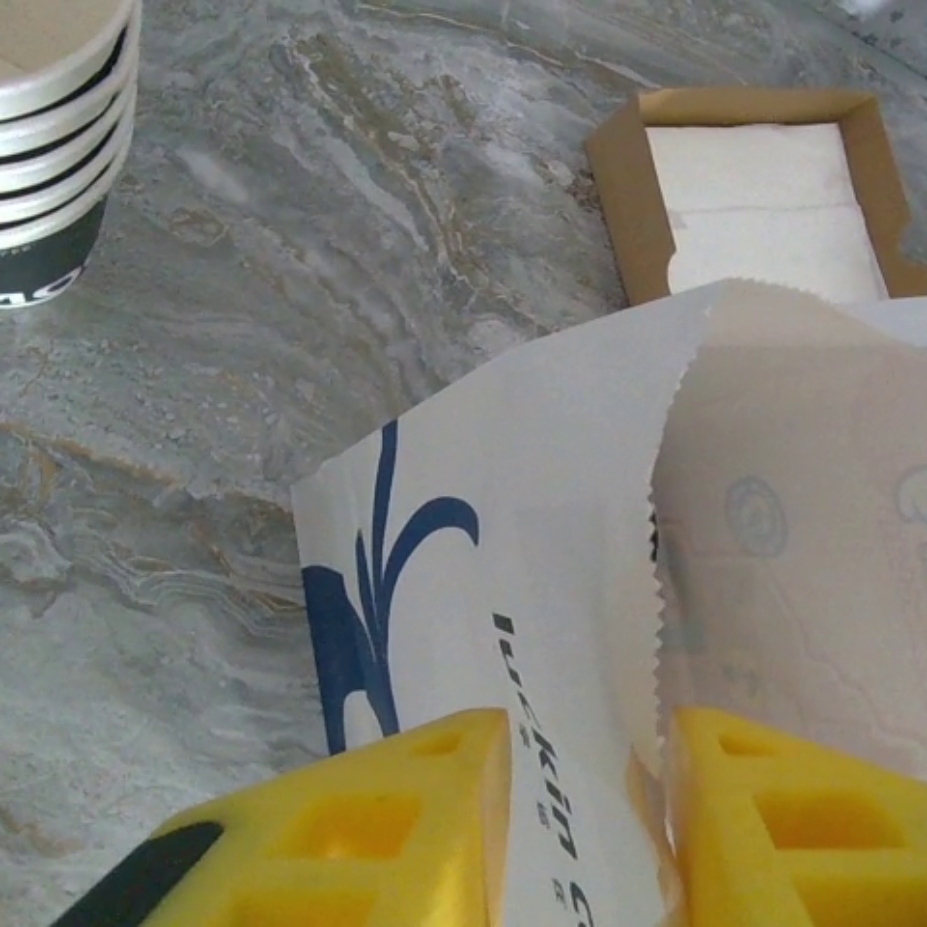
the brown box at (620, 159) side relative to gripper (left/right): right
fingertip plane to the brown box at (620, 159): 0.386 meters
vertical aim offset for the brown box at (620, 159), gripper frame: 0.044 meters up
